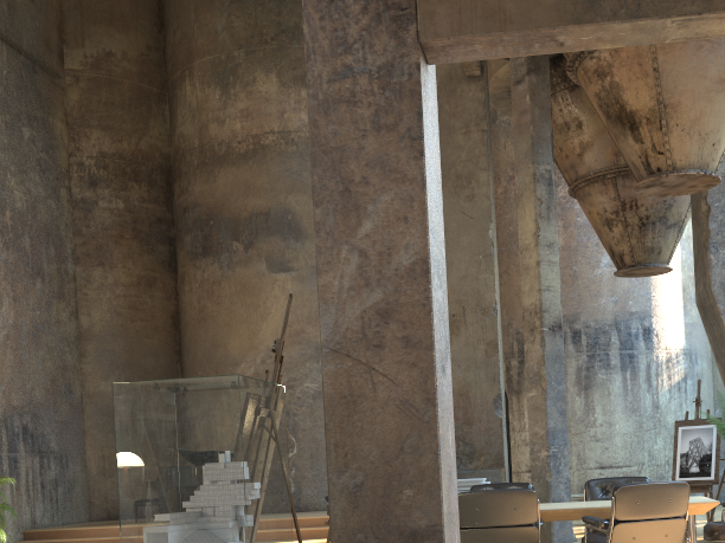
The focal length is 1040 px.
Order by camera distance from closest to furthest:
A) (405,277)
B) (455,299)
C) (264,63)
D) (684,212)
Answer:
(405,277), (455,299), (684,212), (264,63)

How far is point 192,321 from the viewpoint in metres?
20.9

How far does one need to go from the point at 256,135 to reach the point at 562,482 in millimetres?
11148

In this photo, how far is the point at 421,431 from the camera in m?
5.43

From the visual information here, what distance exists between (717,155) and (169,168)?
14.6 metres

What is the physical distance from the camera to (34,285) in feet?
63.3

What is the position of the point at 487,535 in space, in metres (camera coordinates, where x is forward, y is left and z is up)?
(7.32, -0.89, -1.89)

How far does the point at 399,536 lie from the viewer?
5.36 meters

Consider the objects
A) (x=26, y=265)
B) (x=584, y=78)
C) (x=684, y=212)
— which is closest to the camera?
(x=584, y=78)

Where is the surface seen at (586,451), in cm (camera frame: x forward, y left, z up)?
(1816, -400, -316)

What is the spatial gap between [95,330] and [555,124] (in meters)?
10.4

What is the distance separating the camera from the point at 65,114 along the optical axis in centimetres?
2142

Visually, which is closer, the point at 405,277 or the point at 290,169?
the point at 405,277

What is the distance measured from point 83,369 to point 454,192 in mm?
10500

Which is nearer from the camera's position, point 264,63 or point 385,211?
point 385,211

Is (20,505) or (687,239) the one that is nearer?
(20,505)

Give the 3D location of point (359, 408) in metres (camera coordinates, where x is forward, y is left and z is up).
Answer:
(5.52, 0.02, -0.72)

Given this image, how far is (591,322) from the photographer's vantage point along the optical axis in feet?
60.9

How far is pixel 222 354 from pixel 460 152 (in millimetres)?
8694

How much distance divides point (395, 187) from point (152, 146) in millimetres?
17253

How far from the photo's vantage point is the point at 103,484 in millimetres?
20240

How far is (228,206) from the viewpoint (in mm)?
20410

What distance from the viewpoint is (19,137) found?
1952 cm
